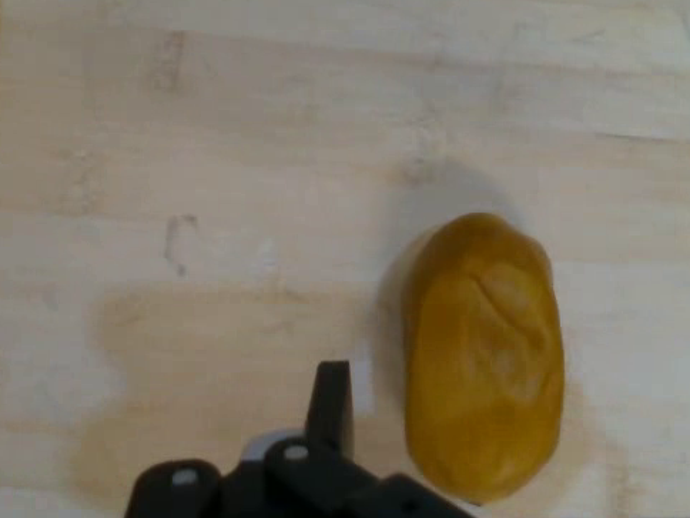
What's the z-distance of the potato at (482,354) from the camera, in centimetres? Around 26.4 centimetres.
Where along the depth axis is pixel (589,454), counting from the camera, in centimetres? Estimated at 31.6 centimetres.
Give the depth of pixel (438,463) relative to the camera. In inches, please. Roughly 10.3 inches.
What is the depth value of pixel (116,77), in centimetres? It's 33.0 centimetres away.
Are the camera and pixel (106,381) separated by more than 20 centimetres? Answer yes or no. yes
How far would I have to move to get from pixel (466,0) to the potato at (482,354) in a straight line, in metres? Close to 0.147 metres.
